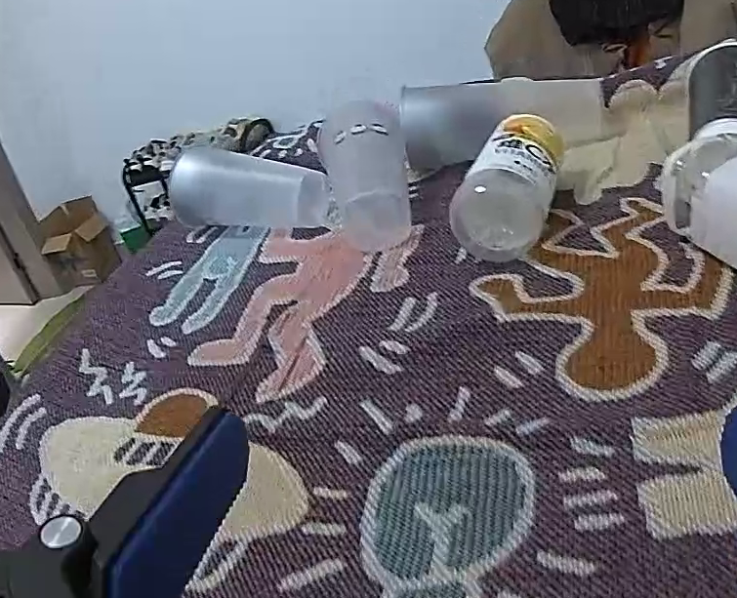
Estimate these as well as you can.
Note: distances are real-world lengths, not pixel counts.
Measure the straight-line distance from the point at (406, 14) to the point at (116, 170). Tell me briefly.
Answer: Looks like 1.47 m.
Measure the straight-line distance from the point at (52, 295) to the point at (43, 224). Tell me briefly.
Answer: Looks like 0.36 m.
Measure the straight-line distance from the point at (292, 337) to the point at (273, 523). Tell me briefly.
Answer: Looks like 0.15 m.
